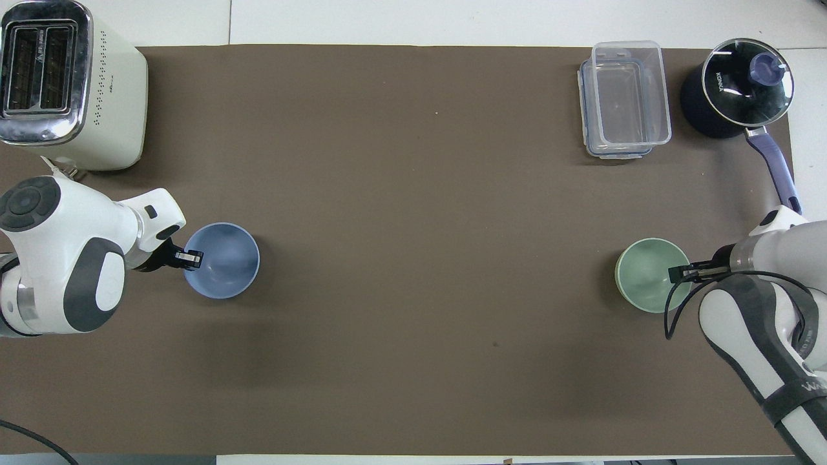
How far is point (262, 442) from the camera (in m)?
0.814
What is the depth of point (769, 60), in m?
0.765
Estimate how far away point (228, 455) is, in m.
0.811
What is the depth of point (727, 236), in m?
0.852
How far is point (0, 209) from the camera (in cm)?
46.5
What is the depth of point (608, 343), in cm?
83.6
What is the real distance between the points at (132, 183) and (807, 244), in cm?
108.1
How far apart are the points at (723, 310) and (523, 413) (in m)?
0.424
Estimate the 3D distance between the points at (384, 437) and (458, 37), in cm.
79.6
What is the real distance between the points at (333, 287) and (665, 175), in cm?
68.6
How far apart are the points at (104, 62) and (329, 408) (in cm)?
71.9
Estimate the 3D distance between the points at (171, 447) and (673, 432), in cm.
92.3
